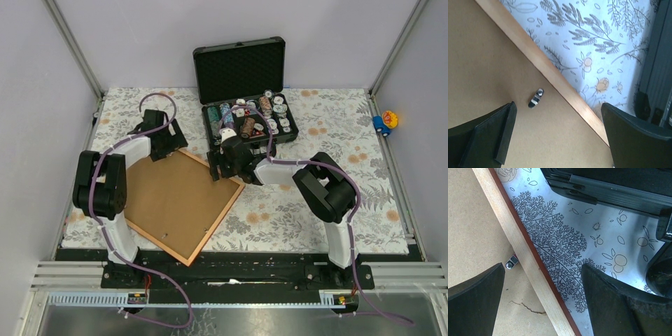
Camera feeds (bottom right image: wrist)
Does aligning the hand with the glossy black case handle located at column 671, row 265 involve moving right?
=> Yep
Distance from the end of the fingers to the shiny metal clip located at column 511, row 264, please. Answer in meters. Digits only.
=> 0.03
